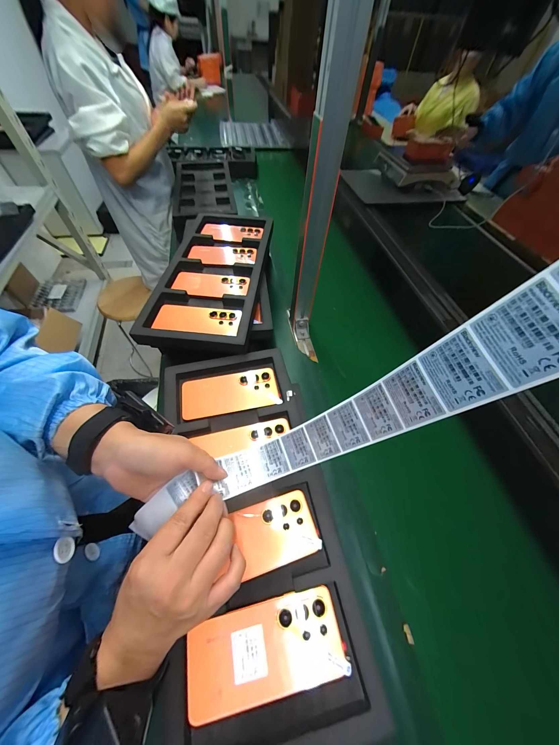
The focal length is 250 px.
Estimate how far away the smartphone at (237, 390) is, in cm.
45.7
